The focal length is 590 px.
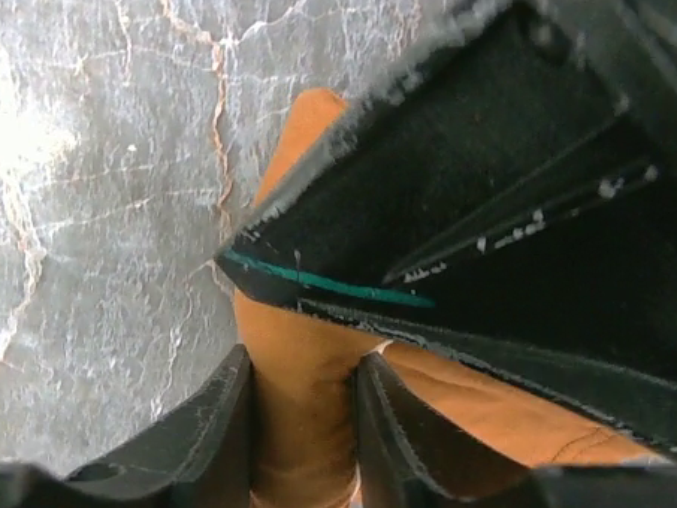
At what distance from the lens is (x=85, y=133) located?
5.16 inches

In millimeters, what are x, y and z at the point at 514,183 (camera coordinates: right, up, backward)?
(22, 9, -74)

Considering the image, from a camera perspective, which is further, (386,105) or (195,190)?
(195,190)

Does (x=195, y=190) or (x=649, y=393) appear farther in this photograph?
(x=195, y=190)

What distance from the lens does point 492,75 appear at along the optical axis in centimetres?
6.6

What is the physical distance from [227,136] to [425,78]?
82 millimetres

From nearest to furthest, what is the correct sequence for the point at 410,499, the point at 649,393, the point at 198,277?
the point at 410,499, the point at 649,393, the point at 198,277

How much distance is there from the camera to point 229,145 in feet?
0.465

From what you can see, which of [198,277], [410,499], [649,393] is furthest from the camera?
[198,277]

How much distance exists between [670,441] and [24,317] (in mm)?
137

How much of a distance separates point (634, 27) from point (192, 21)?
0.103 metres

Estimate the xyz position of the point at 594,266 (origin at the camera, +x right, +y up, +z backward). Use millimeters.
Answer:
(33, -2, -78)

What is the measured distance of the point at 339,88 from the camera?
145mm

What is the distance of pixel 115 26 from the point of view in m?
0.126

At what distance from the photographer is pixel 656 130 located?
0.058 metres

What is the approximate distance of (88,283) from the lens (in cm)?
14.2

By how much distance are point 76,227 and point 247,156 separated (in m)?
0.044

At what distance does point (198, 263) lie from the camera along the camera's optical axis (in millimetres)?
149

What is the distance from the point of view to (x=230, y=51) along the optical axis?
0.135m

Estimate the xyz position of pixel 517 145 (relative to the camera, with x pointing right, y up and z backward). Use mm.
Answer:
(21, 13, -71)

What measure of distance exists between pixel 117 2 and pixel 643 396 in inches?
4.91

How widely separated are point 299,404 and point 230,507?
38mm
